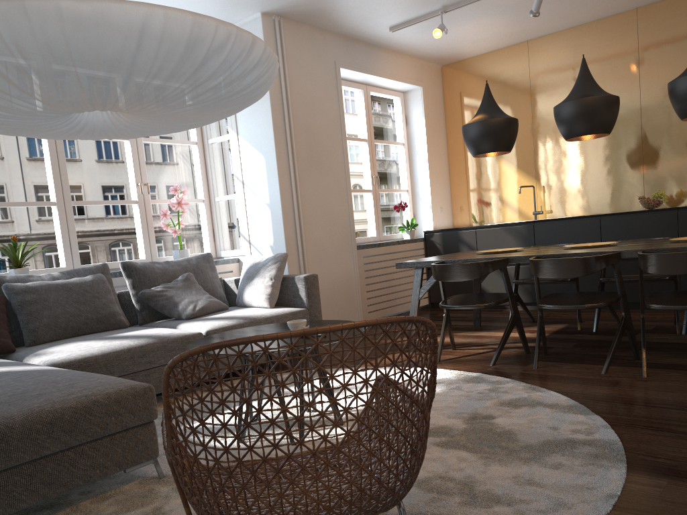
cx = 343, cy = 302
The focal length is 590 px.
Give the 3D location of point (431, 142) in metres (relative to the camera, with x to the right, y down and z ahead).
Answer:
(1.01, -1.84, 6.82)

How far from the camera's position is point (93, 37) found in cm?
173

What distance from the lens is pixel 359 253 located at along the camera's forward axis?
19.1 feet

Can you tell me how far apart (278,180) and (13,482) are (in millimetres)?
3485

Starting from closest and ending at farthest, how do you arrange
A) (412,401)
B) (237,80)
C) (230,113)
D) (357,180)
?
(412,401)
(237,80)
(230,113)
(357,180)

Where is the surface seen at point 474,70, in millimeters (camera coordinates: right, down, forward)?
(1489, -2635, 6734)

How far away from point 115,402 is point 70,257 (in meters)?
2.79

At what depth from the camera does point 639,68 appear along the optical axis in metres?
5.67

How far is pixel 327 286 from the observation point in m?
5.46

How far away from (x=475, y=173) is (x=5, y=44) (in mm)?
5836

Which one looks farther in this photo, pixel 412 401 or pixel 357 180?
pixel 357 180

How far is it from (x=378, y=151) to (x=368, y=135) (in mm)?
47285

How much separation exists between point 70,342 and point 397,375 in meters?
1.98

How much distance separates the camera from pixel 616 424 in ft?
8.32

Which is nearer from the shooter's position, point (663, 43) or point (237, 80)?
point (237, 80)

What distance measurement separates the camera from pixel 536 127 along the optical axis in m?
6.38

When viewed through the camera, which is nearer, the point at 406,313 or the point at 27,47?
the point at 27,47

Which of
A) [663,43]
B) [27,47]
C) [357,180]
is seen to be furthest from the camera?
[357,180]

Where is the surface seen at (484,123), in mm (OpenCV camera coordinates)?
(1008, -1278, 4233)

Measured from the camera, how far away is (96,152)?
49.8m

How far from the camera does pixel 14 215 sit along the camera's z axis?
157 ft

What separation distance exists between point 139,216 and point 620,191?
15.1ft

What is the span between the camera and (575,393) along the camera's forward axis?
3.03 meters
